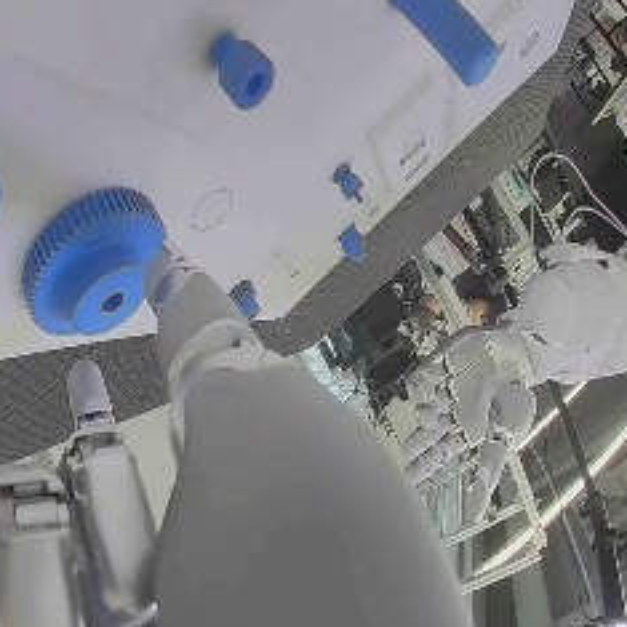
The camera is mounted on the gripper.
Which is at a greater distance from the camera, the spot at pixel (46, 228) or the spot at pixel (156, 201)? -> the spot at pixel (156, 201)
Which is at a greater distance from the camera, the spot at pixel (9, 212) or the spot at pixel (292, 38)? -> the spot at pixel (292, 38)
Which is at a greater distance from the camera, the spot at pixel (249, 308) or the gear at (94, 257)? -> the spot at pixel (249, 308)
Which is at a greater distance from the camera, the spot at pixel (4, 276) or the spot at pixel (438, 190)? -> the spot at pixel (438, 190)
How far would I have to move to get from the spot at pixel (292, 38) to the gear at (94, 257) in a straight line, in m? -> 0.088m
Judging from the image, how far is the spot at pixel (249, 308) from the spot at pixel (9, 212), in m? -> 0.182m
